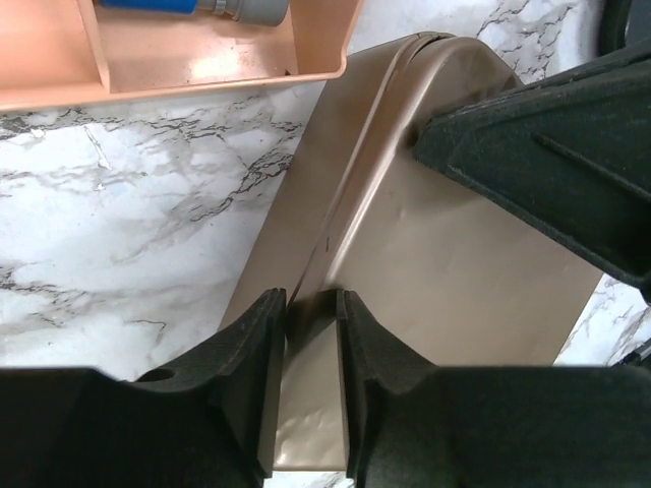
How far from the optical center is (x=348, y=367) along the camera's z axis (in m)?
0.095

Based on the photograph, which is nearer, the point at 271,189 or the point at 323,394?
the point at 323,394

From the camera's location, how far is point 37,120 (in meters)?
0.145

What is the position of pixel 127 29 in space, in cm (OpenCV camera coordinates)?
(-7.6, -8.2, 14.8)

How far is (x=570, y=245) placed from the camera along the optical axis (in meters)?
0.124

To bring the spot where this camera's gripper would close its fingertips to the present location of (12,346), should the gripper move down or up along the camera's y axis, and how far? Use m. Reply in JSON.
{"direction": "down", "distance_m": 0.021}

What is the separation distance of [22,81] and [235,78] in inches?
3.07

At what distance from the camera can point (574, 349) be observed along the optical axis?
381 mm

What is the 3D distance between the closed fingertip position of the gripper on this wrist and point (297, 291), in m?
0.006

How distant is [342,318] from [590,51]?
292 millimetres

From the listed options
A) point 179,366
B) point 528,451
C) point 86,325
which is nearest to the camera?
point 528,451

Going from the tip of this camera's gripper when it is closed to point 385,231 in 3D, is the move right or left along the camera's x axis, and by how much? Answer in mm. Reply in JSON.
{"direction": "right", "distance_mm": 27}

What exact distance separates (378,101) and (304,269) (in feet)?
0.224

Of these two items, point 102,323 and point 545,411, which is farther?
point 102,323

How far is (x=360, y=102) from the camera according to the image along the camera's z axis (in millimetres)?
157

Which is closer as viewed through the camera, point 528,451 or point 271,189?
point 528,451

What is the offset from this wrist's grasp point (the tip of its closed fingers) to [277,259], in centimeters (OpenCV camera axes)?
(-1.6, -1.4, 2.3)

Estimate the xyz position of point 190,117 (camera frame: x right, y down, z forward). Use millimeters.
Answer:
(-59, -56, 170)

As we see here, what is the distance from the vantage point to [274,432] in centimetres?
12.5

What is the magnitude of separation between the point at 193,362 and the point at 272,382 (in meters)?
0.044

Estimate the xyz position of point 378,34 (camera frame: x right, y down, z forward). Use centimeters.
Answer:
(2.5, -10.9, 20.0)

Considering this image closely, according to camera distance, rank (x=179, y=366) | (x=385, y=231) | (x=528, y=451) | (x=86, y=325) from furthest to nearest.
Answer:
(x=86, y=325) > (x=385, y=231) > (x=179, y=366) > (x=528, y=451)

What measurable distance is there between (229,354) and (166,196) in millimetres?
110

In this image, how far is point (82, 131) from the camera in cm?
15.3

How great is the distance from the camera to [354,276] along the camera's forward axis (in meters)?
0.145

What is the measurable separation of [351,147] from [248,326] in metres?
0.081

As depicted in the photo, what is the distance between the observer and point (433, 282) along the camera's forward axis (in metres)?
0.163
